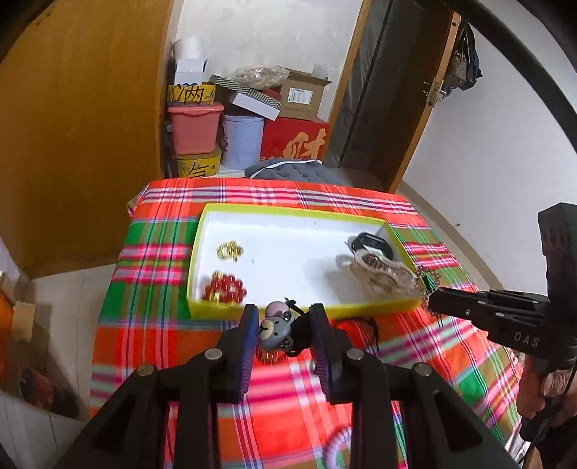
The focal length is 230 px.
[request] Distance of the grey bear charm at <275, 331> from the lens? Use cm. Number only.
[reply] 11.3
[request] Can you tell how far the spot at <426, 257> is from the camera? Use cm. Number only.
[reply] 36.4
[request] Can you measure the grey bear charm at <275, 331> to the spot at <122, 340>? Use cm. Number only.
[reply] 16.4
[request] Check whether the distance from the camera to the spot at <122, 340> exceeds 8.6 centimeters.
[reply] yep
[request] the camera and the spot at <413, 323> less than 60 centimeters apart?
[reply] yep
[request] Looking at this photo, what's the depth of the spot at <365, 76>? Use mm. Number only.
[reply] 1409
